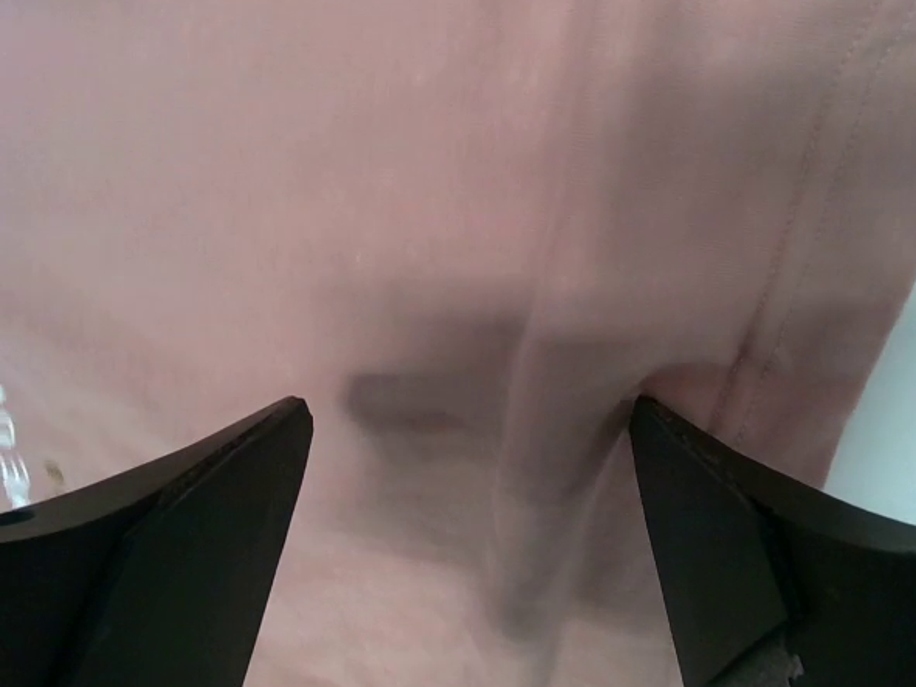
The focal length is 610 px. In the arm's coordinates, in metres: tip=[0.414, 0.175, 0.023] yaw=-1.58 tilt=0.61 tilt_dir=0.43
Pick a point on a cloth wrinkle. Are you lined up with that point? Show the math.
Cloth wrinkle: pixel (543, 478)
Going straight down, the gripper lands at: (481, 401)
Gap right in the image: about 0.017 m
Gap up in the image: about -0.018 m
Image right, in the arm's axes = (cos(yaw), sin(yaw)) = (cos(-1.58), sin(-1.58)) = (-0.009, -1.000)
Image up, in the arm's axes = (-sin(yaw), cos(yaw)) = (1.000, -0.009)
Move = gap right * image right + gap up * image up = 0.017 * (-0.009, -1.000) + (-0.018) * (1.000, -0.009) = (-0.018, -0.017) m
Goal = tip + move = (0.414, 0.175) + (-0.018, -0.017) = (0.396, 0.158) m
Length of the move = sqrt((-0.018)^2 + (-0.017)^2) = 0.025 m
Lined up (within 0.02 m)? 0.025 >= 0.02, so no
